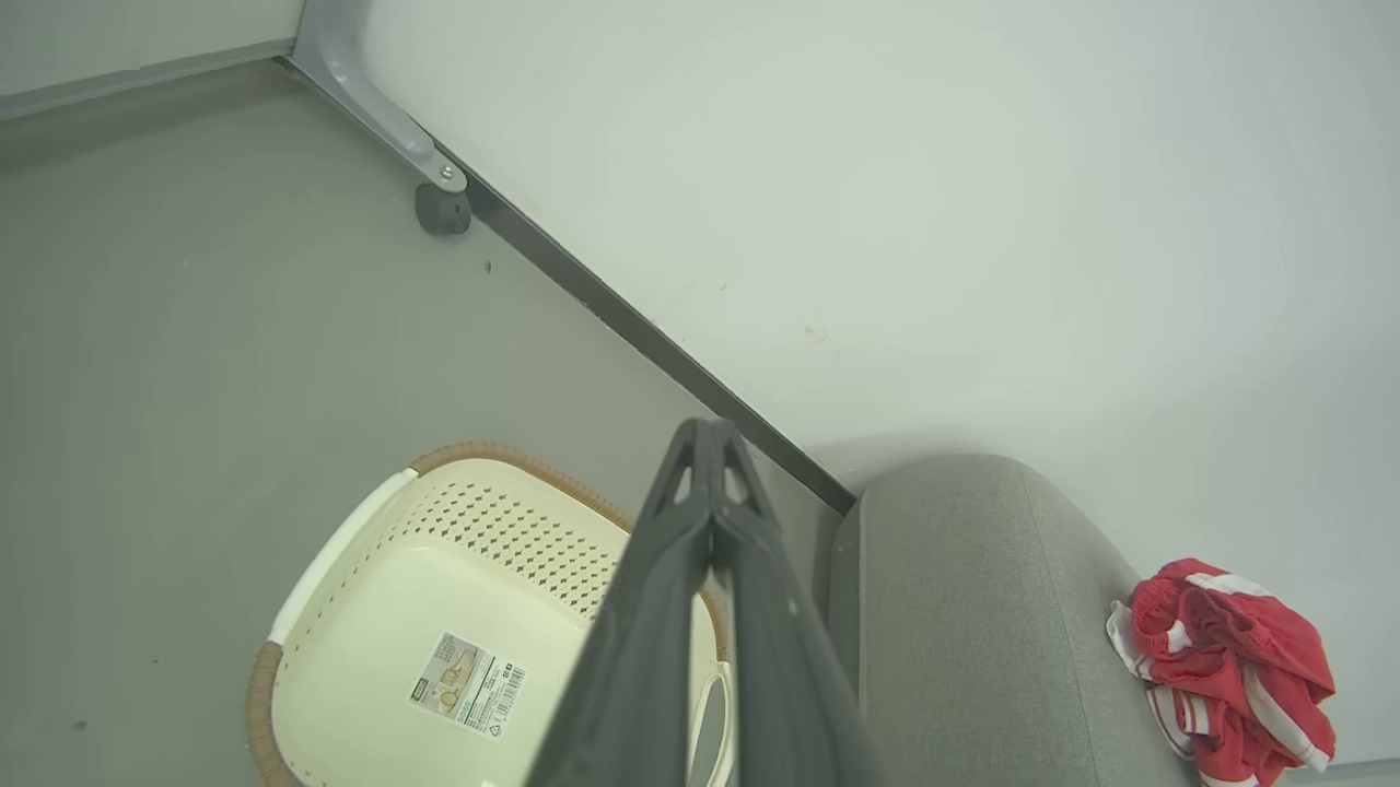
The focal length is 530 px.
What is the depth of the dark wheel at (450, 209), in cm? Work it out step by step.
True size ≈ 6.1 cm
Opposite edges: (416, 209), (469, 209)
Size in the image = 469 - 416 = 53 px
Depth = focal length · true size / size in the image = 530 · 6.1 / 53 = 61.0 cm
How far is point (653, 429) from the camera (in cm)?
73.0
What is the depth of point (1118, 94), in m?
0.462
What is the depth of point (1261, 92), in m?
0.433
